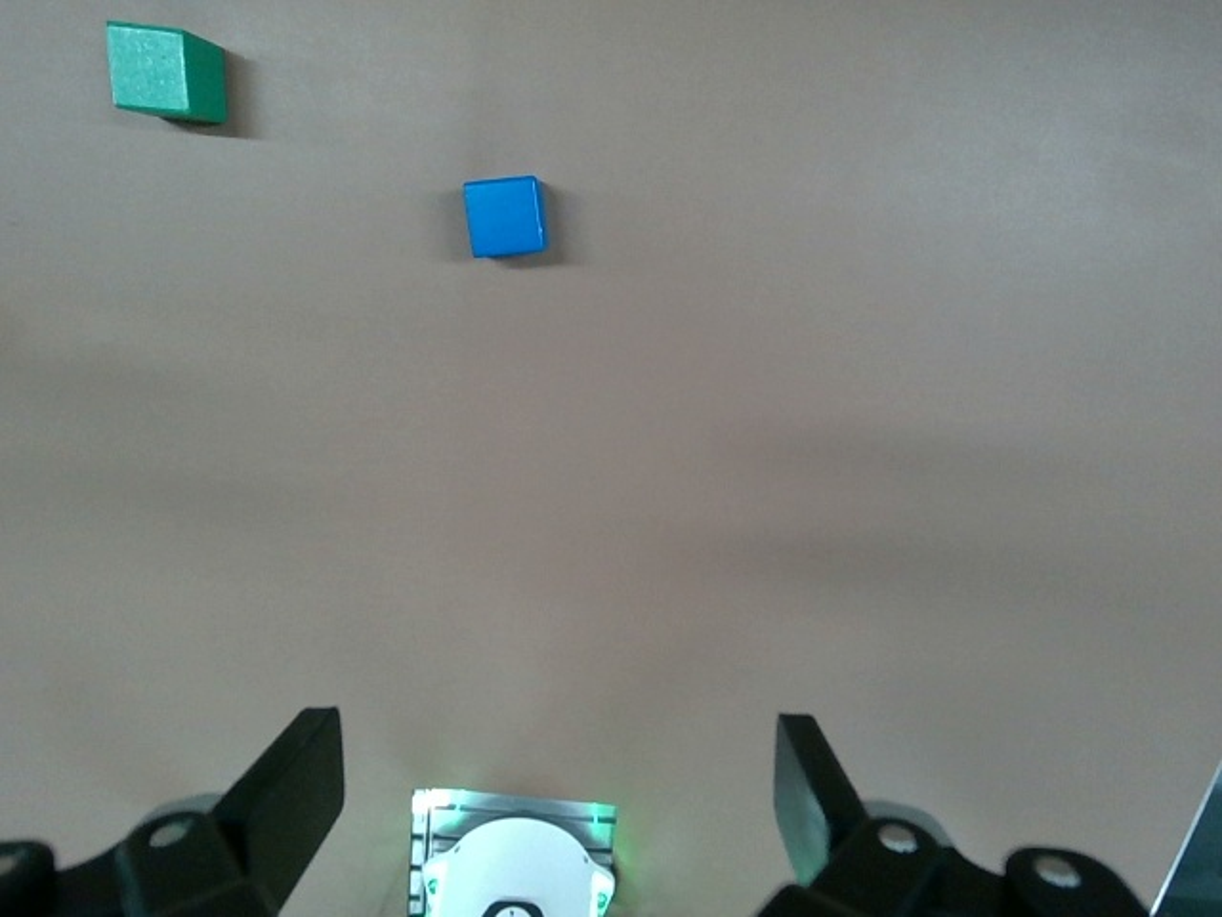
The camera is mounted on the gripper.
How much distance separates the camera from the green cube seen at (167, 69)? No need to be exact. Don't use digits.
forty-six centimetres
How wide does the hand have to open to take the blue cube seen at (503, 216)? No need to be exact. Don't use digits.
five centimetres
